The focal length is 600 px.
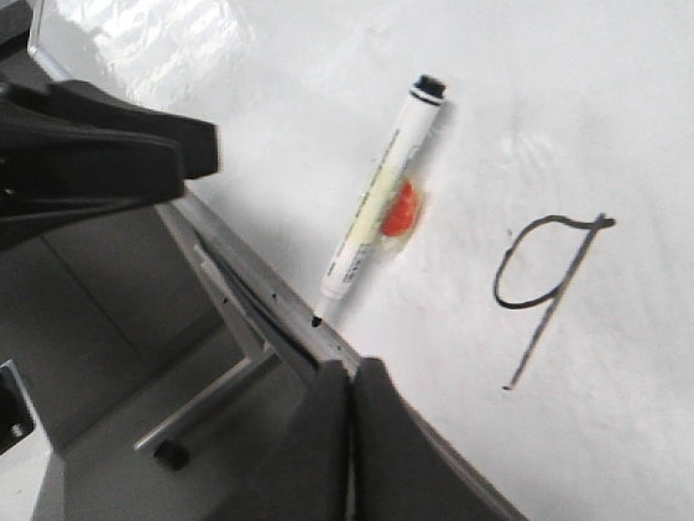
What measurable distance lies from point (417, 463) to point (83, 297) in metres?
1.26

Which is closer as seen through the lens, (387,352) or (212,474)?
(387,352)

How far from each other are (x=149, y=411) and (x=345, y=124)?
124.5 cm

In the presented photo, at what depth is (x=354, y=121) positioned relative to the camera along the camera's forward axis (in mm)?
323

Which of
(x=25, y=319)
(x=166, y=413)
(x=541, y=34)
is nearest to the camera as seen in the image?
(x=541, y=34)

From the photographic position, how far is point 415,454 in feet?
0.26

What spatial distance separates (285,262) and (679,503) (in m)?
0.23

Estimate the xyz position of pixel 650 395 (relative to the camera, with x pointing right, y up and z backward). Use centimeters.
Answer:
(10.7, -4.8, -21.7)

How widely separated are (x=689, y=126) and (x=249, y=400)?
1261 mm

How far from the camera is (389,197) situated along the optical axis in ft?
0.92

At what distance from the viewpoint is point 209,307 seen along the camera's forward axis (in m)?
1.42

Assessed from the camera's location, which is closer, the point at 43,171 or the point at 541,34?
the point at 43,171

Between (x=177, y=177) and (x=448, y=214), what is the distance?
128 millimetres

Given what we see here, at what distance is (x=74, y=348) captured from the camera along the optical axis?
4.195 ft

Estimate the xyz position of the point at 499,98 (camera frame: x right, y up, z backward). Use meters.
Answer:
(0.065, 0.070, -0.258)

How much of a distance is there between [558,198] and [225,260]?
245 millimetres

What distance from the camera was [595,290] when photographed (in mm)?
230

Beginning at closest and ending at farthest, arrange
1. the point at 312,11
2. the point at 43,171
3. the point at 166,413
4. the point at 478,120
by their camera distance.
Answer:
the point at 43,171 → the point at 478,120 → the point at 312,11 → the point at 166,413

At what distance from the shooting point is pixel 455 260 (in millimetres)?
276

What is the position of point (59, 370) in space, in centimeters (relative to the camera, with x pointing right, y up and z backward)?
(-59.8, -22.8, -128.8)

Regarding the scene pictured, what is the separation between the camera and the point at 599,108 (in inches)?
8.93

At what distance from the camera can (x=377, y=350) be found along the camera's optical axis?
12.33 inches
